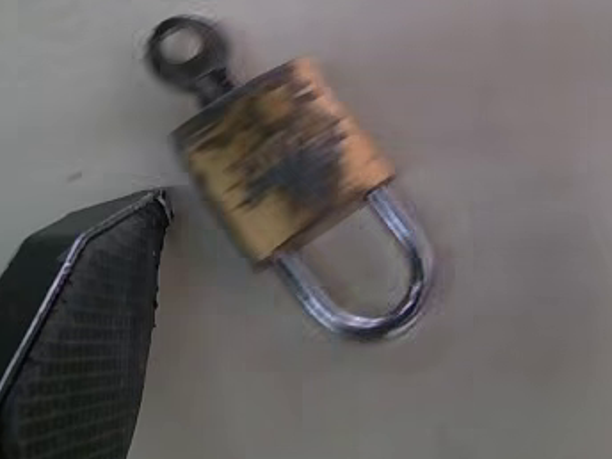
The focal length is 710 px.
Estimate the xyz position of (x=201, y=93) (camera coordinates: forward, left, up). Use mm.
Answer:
(111, 16, 22)

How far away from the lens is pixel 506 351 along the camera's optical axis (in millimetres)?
106

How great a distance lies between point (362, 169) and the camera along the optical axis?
0.102 m

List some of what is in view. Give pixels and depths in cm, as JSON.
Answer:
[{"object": "brass padlock", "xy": [283, 159], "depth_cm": 10.1}]

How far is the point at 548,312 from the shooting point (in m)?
0.107

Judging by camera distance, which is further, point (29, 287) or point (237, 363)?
point (237, 363)

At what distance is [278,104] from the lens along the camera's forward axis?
10.2 centimetres

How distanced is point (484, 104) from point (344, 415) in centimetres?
5.6

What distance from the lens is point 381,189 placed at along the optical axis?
10.9cm

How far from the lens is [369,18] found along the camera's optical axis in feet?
0.390

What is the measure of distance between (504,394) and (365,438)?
0.070 feet

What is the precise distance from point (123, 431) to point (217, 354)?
0.076 feet

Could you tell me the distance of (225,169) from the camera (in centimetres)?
10.1

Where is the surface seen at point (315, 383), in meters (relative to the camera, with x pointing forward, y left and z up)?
(0.104, -0.002, -0.022)

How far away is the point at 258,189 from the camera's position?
100mm

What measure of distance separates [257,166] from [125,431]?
0.128 feet

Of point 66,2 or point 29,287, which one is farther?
point 66,2
